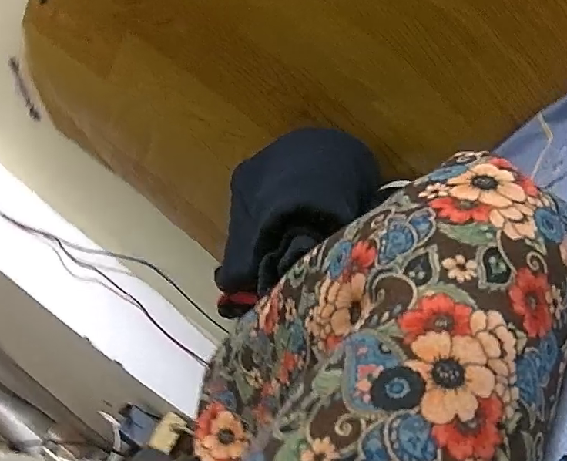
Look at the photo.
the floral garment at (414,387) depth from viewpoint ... 159 millimeters
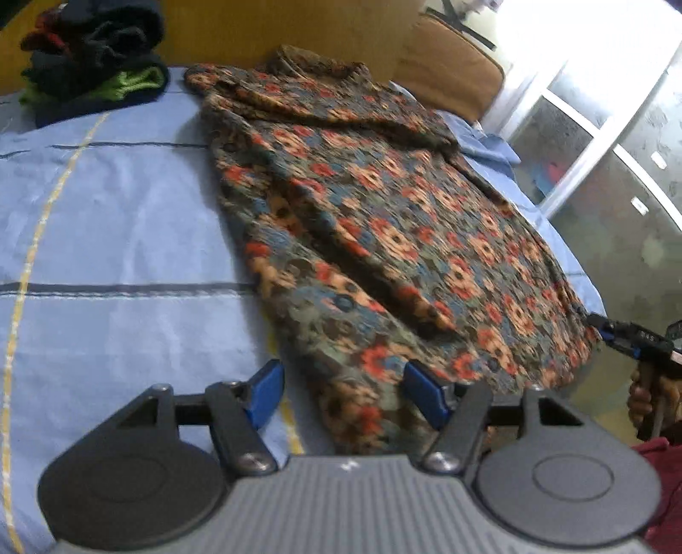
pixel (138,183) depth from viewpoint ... 184 millimeters
